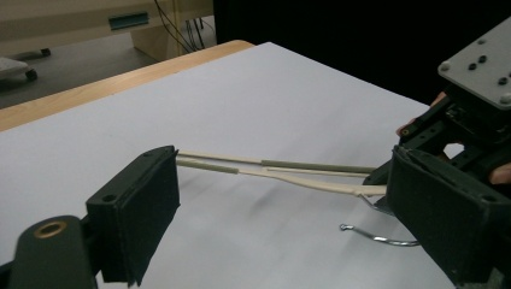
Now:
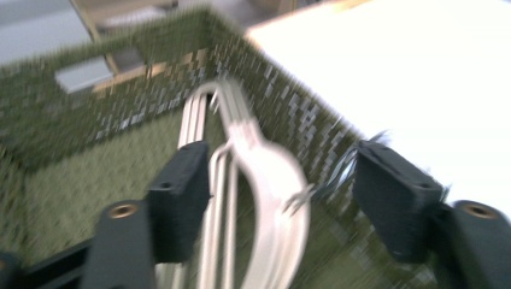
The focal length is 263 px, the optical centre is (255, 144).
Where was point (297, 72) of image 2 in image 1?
[58, 158]
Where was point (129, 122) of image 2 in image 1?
out of view
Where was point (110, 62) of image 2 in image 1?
out of view
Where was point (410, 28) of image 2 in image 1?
[220, 94]
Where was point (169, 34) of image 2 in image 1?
out of view
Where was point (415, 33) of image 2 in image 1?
[223, 100]
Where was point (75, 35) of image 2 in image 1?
out of view
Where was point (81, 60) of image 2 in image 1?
out of view
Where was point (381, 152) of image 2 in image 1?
on the gripper
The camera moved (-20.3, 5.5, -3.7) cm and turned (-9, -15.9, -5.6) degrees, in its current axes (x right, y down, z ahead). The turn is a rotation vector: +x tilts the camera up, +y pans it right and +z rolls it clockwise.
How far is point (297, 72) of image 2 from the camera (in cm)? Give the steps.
In image 1: (58, 158)
Lens distortion: small
Corrected for the turn = (58, 158) rotated by (9, 15.9, 5.6) degrees = (155, 104)
Parallax in x = 155 - 297 = -142 px
Pixels from centre = 155 - 255 = -100 px
Depth = (focal length * move right - pixels from centre * move ahead) / parallax = (263 * (-20.3) - (-100) * (-3.7)) / (-142) = (-5338.9 - 370) / (-142) = -5708.9 / (-142) = 40.2 cm
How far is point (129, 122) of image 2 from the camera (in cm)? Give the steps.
In image 1: out of view, so can't triangulate
Estimated depth: about 32.8 cm
